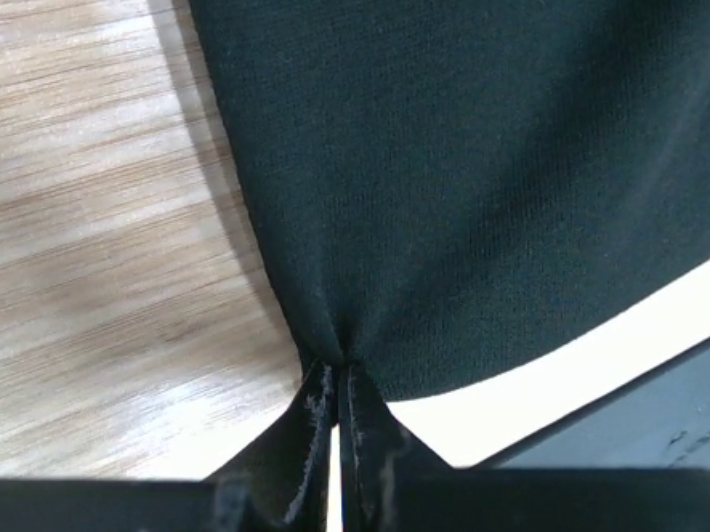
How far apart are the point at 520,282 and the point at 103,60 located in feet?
0.377

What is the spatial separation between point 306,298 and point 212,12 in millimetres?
59

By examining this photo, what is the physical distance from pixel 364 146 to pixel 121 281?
0.056 metres

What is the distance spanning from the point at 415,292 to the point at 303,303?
33mm

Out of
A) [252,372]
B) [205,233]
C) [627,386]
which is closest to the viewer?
[205,233]

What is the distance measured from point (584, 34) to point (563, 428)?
131 mm

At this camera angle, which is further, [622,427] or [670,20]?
[622,427]

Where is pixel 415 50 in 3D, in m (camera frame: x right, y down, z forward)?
(0.012, -0.043, 0.129)

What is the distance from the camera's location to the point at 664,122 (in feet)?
0.546

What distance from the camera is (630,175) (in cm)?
17.0

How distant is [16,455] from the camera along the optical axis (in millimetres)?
120

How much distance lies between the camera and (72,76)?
98 millimetres

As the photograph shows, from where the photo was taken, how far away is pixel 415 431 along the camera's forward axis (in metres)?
0.179

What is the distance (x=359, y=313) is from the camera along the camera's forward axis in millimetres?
148

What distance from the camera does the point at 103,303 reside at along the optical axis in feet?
0.381

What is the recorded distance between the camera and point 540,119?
153mm

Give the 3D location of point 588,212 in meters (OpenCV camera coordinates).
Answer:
(0.063, -0.014, 0.169)

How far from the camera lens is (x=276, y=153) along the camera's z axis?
12.2 cm

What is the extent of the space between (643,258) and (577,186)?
0.168 feet

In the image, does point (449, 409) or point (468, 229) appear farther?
point (449, 409)

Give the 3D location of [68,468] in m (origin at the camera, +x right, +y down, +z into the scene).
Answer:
(-0.059, 0.042, 0.127)

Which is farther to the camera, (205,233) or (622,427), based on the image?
(622,427)

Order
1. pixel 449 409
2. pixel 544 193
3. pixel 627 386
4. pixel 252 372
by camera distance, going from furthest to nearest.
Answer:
pixel 627 386 → pixel 449 409 → pixel 544 193 → pixel 252 372
